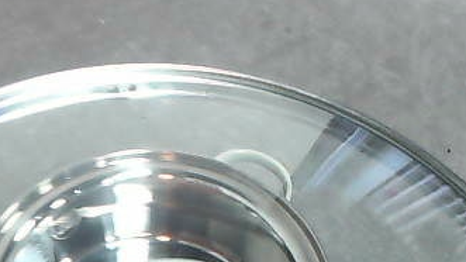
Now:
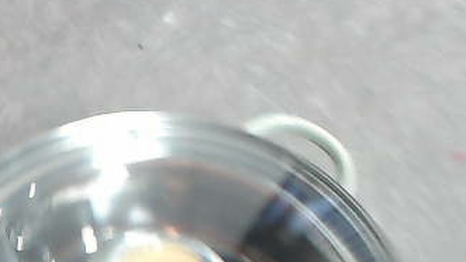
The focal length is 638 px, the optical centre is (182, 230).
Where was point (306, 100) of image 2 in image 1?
[273, 153]
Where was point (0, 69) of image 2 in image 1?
[38, 130]
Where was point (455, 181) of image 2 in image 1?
[389, 212]
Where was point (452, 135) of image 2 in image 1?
[388, 179]
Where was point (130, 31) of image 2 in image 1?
[137, 103]
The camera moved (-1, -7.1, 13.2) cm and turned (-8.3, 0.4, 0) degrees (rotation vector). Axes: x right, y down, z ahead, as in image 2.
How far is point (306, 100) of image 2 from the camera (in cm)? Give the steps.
Same point in image 1: (273, 153)
Lens distortion: small
With the camera's turn undone = (273, 153) rotated by (8.3, -0.4, 0) degrees = (271, 57)
Disparity in y = 57 − 100 = -43 px
Pixels from centre = 57 − 230 = -173 px
Depth = (focal length × move down − pixels from centre × move ahead) ÷ disparity = (638 × (-7.1) − (-173) × 13.2) ÷ (-43) = (-4529.8 − (-2283.6)) ÷ (-43) = -2246.2 ÷ (-43) = 52.2 cm
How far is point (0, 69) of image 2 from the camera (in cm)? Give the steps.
Same point in image 1: (38, 130)
Lens distortion: small
With the camera's turn undone = (38, 130) rotated by (8.3, -0.4, 0) degrees = (28, 32)
Disparity in y = 32 − 69 = -37 px
Pixels from centre = 32 − 230 = -198 px
Depth = (focal length × move down − pixels from centre × move ahead) ÷ disparity = (638 × (-7.1) − (-198) × 13.2) ÷ (-37) = (-4529.8 − (-2613.6)) ÷ (-37) = -1916.2 ÷ (-37) = 51.8 cm
